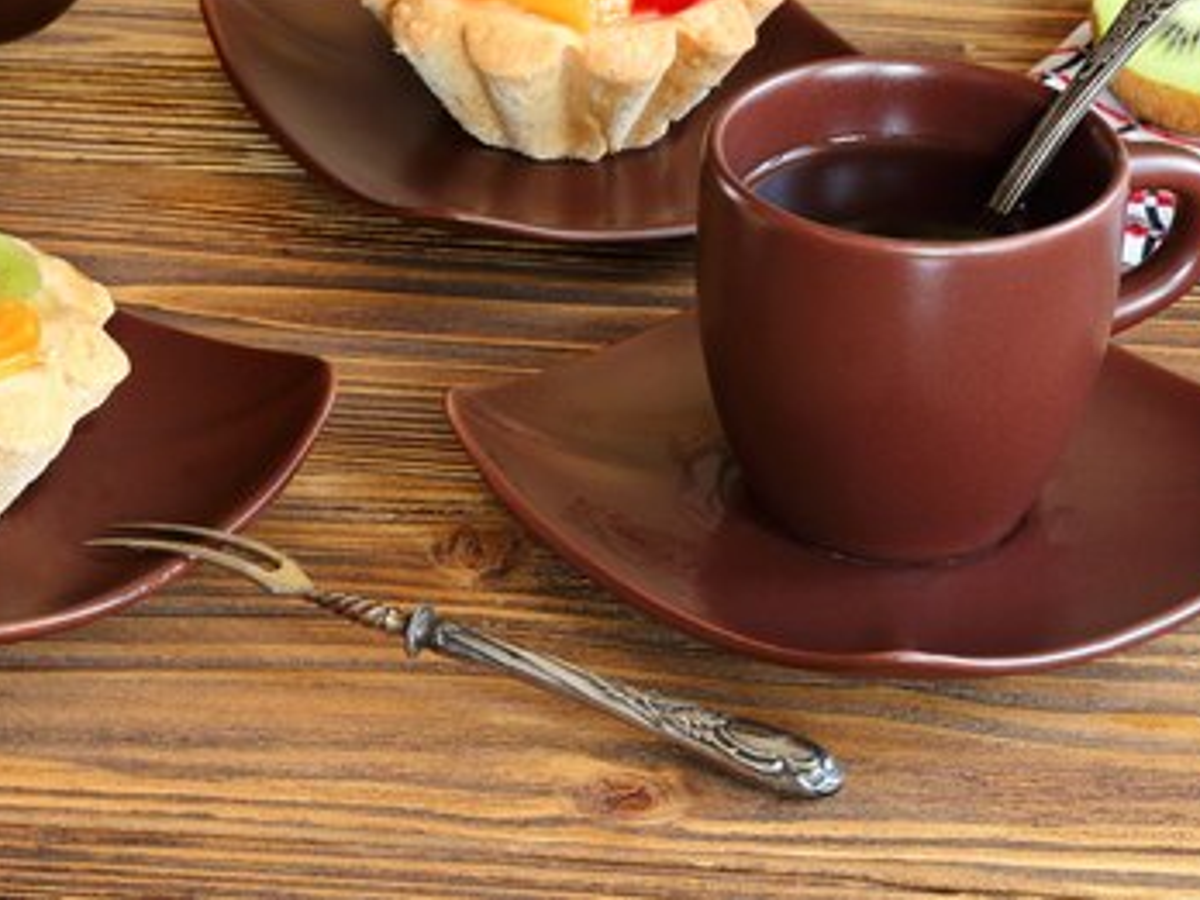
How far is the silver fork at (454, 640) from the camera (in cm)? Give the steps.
Opposite edges: (121, 525), (843, 787)
True size ≈ 12.3 cm
Apparent size = √((843 − 121)² + (787 − 525)²) = 768 px
Focal length ≈ 5340 px
Distance = focal length × true size ÷ apparent size = 5340 × 12.3 ÷ 768 = 85.5 cm
